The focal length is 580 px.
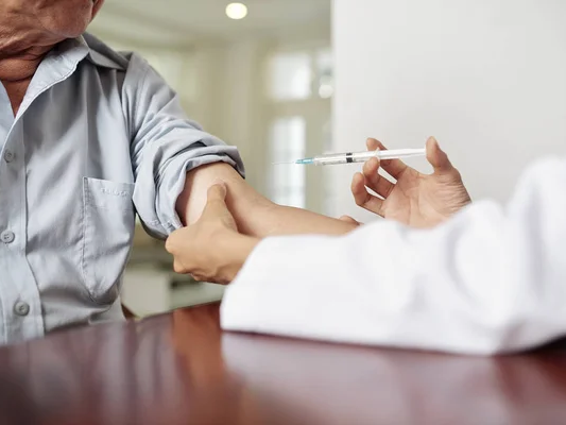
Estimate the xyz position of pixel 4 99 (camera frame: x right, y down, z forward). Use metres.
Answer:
(-0.46, -0.19, 0.95)

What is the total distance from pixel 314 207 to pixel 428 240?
3763 millimetres

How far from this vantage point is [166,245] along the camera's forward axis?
766mm

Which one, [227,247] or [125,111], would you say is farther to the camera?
[125,111]

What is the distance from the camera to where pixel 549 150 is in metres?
1.24

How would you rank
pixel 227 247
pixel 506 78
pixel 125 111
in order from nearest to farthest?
pixel 227 247, pixel 125 111, pixel 506 78

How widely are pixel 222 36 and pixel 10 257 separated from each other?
12.6 ft

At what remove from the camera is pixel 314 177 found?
422 cm

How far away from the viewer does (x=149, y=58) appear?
4.44 metres

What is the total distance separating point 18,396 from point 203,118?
429 cm

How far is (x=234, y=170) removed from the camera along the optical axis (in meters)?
1.01

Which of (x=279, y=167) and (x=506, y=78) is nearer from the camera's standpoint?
(x=506, y=78)

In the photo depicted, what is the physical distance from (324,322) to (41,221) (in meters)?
0.63

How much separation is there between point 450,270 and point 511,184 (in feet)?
3.01

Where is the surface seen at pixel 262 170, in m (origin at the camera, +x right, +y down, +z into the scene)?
(-0.15, -0.32, 4.36)

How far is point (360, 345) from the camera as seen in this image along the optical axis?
0.47 metres

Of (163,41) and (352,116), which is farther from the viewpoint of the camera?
(163,41)

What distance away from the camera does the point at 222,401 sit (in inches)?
14.3

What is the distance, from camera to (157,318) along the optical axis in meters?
0.61

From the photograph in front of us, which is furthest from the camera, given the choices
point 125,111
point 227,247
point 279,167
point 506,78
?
point 279,167

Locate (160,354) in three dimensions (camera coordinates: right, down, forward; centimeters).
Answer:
(-10, 12, 47)

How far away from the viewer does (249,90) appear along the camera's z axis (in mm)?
4543

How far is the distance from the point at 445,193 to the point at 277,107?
140 inches
